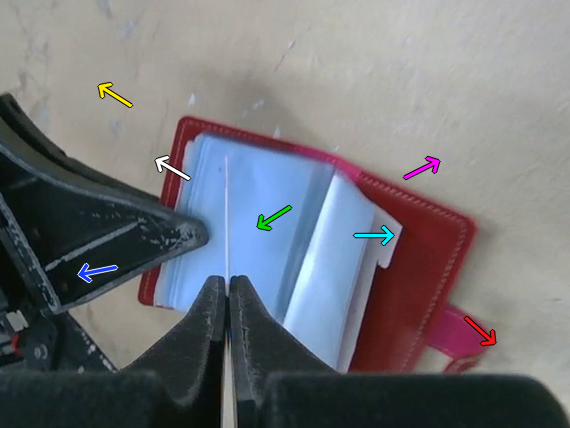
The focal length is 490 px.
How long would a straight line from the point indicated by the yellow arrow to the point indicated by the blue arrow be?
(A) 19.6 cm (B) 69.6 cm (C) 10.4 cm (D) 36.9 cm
A
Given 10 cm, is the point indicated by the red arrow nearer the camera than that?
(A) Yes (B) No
B
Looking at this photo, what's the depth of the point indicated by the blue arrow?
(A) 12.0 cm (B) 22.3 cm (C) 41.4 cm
B
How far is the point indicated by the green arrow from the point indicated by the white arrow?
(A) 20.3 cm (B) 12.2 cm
B
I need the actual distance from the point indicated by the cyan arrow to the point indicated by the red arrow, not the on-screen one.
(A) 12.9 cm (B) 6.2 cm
B
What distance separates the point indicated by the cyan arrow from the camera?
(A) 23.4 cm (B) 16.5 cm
A
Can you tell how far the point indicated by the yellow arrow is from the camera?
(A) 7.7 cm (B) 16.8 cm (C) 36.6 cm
C
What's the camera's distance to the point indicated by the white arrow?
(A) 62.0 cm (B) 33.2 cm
B
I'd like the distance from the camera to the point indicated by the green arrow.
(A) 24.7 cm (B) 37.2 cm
A
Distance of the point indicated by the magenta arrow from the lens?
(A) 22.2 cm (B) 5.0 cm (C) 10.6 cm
A
